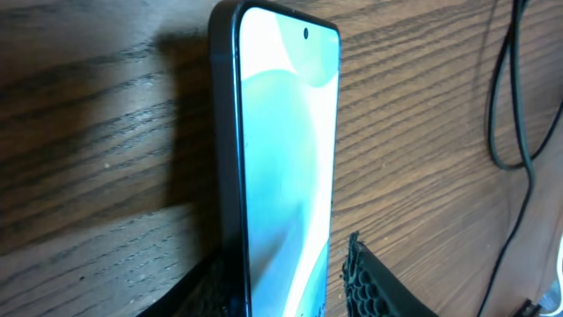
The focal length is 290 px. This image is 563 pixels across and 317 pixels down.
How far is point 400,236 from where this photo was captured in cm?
20.4

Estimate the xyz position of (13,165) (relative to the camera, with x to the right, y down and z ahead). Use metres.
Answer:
(-0.076, 0.002, 0.080)

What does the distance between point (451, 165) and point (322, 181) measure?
15.1 centimetres

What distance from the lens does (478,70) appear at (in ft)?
0.653

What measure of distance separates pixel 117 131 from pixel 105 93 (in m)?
0.012

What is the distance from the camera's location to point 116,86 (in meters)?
0.088

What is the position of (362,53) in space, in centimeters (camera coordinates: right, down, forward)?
(3.9, -5.1, 13.8)

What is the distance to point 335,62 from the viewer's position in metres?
0.108

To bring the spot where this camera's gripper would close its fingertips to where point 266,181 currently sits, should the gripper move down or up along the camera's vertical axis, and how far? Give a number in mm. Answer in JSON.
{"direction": "up", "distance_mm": 27}

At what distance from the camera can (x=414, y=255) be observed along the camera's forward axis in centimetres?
22.4

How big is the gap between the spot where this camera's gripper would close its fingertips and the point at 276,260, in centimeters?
0.1

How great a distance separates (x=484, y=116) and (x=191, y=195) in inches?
9.05

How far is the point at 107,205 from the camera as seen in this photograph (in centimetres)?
9.5

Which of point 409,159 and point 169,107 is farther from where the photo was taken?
point 409,159

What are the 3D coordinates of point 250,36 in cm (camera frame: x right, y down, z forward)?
(-0.8, -3.0, 6.9)

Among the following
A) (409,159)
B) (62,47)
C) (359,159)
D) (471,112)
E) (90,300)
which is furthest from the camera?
(471,112)

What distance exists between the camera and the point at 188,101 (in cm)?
10.1

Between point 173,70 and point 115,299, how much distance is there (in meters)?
0.087

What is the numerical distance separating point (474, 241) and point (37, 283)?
0.337m

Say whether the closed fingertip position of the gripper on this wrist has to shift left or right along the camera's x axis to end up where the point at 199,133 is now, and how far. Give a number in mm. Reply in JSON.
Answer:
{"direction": "left", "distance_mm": 30}

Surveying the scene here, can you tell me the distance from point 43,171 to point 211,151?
0.168 feet

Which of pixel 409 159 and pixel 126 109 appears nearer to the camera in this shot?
pixel 126 109

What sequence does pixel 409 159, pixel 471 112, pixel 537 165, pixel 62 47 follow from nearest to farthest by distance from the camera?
pixel 62 47, pixel 409 159, pixel 471 112, pixel 537 165

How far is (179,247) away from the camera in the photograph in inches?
4.47

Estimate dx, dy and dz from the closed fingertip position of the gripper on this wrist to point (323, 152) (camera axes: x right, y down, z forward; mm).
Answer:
(17, -36, 16)

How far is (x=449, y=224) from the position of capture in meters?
0.243

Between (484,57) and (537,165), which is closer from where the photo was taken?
(484,57)
